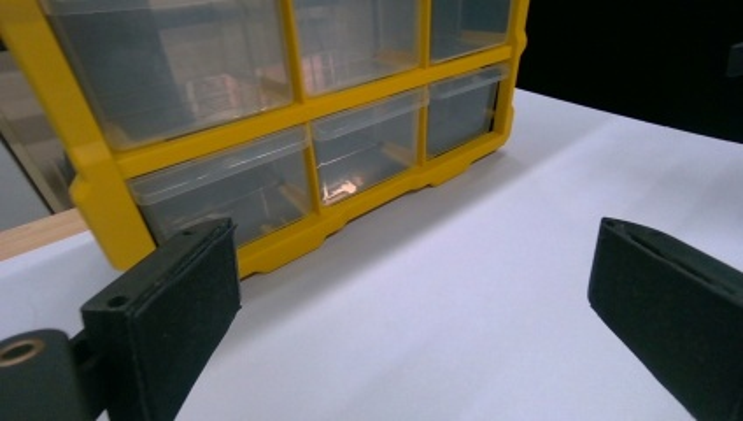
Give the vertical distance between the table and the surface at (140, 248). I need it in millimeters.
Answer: approx. 66mm
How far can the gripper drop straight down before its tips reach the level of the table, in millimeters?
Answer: approx. 139mm
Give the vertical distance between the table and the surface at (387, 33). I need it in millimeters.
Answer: approx. 152mm
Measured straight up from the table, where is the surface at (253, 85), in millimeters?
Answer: approx. 139mm
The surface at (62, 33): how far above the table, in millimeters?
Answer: approx. 183mm
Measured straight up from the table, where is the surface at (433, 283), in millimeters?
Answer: approx. 0mm
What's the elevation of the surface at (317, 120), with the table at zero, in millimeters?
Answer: approx. 106mm
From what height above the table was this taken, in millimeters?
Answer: approx. 210mm
